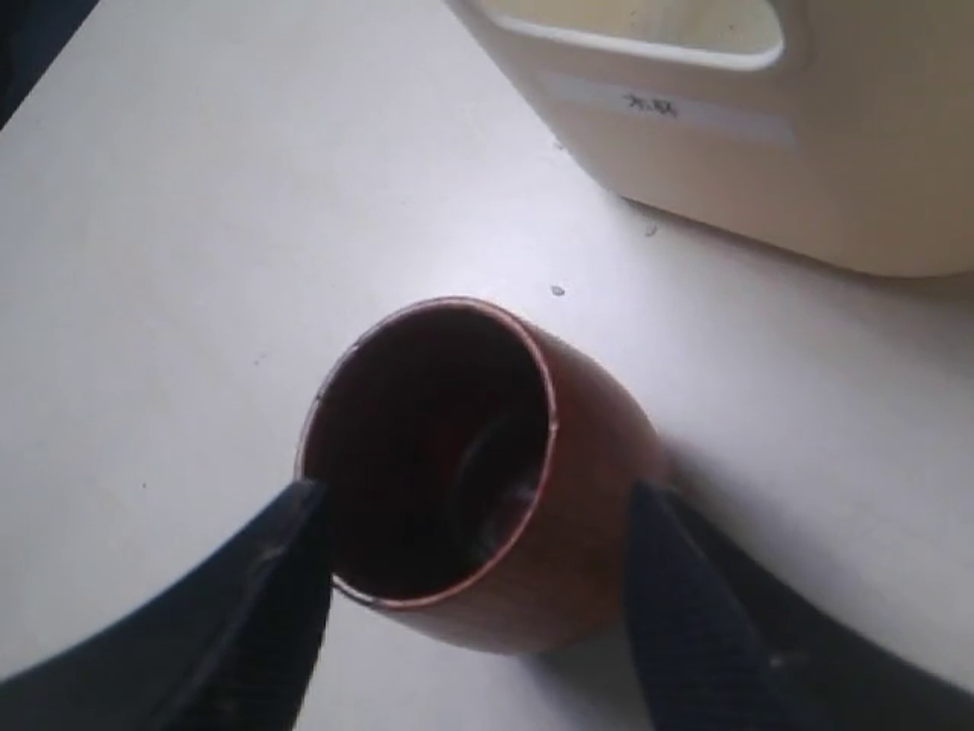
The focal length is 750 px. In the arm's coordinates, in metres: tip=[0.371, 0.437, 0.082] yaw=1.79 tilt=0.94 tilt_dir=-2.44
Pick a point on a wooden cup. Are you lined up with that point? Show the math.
Wooden cup: pixel (457, 472)
Going straight down, the gripper lands at: (538, 549)
Offset right in the picture: about -0.051 m
Offset up in the picture: about 0.032 m
Picture right, in the arm's axes = (cos(yaw), sin(yaw)) = (cos(1.79), sin(1.79)) = (-0.217, 0.976)
Picture up, in the arm's axes = (-sin(yaw), cos(yaw)) = (-0.976, -0.217)
Move = offset right * picture right + offset up * picture up = -0.051 * (-0.217, 0.976) + 0.032 * (-0.976, -0.217) = (-0.020, -0.057) m
New position = tip + move = (0.371, 0.437) + (-0.020, -0.057) = (0.351, 0.380) m
Distance to move = sqrt((-0.020)^2 + (-0.057)^2) = 0.060 m
Lined up (within 0.02 m)? 0.060 >= 0.02, so no
